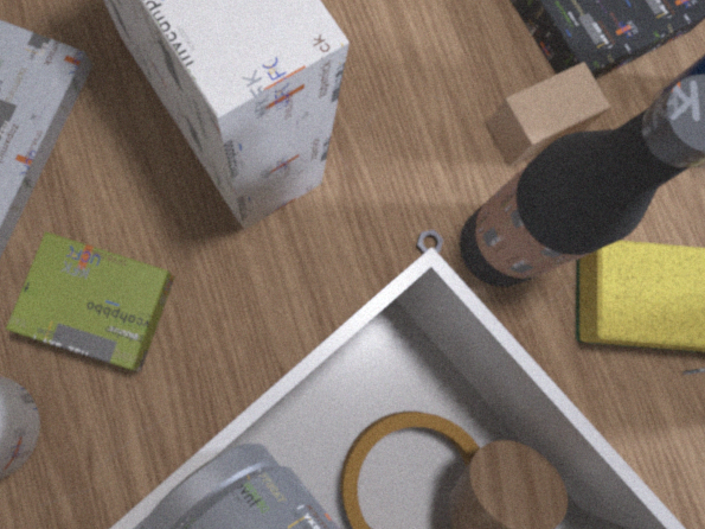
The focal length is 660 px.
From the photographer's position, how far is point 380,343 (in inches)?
17.71

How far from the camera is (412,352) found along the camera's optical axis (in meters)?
0.45

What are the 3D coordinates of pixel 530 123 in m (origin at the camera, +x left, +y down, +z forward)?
(-0.118, -0.093, 0.446)

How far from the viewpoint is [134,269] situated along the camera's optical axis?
41.6cm

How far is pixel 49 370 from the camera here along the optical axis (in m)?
0.43

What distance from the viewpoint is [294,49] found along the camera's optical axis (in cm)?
27.2

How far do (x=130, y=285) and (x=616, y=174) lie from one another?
287 mm

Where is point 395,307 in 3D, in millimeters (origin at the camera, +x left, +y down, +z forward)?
(-29, 30, 455)

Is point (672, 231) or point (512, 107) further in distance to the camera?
point (672, 231)

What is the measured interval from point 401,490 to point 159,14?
32.0 centimetres

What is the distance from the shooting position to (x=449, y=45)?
1.636ft

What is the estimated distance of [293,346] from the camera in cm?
44.6

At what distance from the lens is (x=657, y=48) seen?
513 mm

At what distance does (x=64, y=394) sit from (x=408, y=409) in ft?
0.74

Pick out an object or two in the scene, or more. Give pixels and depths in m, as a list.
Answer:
- bottle (597, 183): 0.301 m

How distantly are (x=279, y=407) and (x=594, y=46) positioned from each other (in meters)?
0.33
